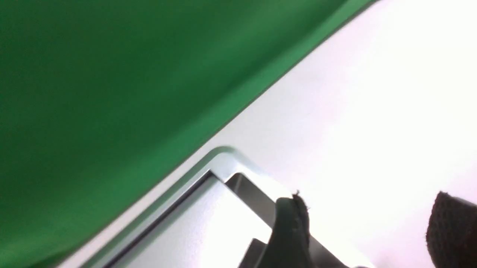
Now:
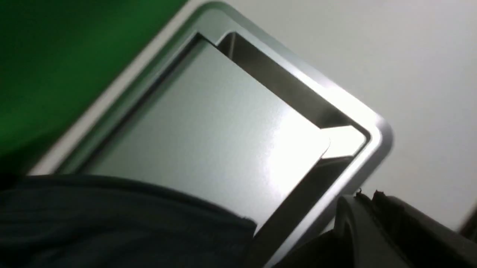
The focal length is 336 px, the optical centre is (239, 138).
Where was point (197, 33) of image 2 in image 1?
[209, 171]
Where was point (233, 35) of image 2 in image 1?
[240, 174]
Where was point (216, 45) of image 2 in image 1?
[224, 182]
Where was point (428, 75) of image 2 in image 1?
[408, 228]
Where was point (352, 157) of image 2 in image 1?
out of view
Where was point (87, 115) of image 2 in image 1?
[100, 236]
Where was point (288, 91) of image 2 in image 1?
hidden
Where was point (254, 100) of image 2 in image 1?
[254, 237]
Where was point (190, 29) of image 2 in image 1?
[204, 167]
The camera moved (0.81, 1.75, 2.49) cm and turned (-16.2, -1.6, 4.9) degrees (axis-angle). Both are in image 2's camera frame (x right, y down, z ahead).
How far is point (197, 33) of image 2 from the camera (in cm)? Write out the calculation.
In image 1: (209, 171)
Lens distortion: small
Corrected for the turn = (209, 171) rotated by (16.2, 1.6, -4.9) degrees = (217, 77)
Shift in y = 77 - 33 = 44 px
Pixels from centre = 77 - 138 = -61 px
Depth = (focal length * move down - pixels from centre * move ahead) / shift = (336 * 1.75 - (-61) * 2.49) / 44 = (588 - (-151.89)) / 44 = 739.89 / 44 = 16.8 cm
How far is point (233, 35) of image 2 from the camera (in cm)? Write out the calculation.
In image 1: (240, 174)
Lens distortion: small
Corrected for the turn = (240, 174) rotated by (16.2, 1.6, -4.9) degrees = (248, 78)
Shift in y = 78 - 35 = 43 px
Pixels from centre = 78 - 138 = -60 px
Depth = (focal length * move down - pixels from centre * move ahead) / shift = (336 * 1.75 - (-60) * 2.49) / 43 = (588 - (-149.4)) / 43 = 737.4 / 43 = 17.1 cm
